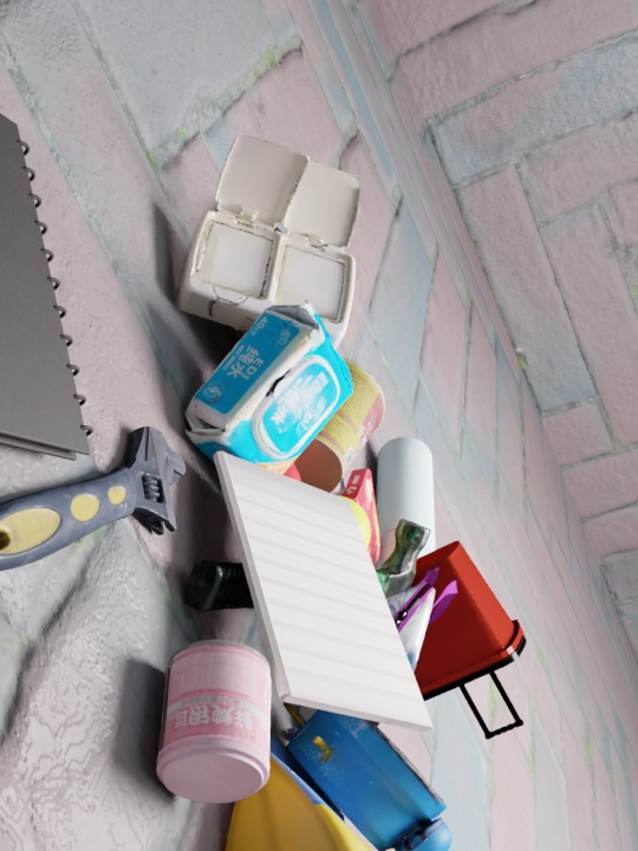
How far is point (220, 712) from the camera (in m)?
0.628
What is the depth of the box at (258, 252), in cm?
90.6
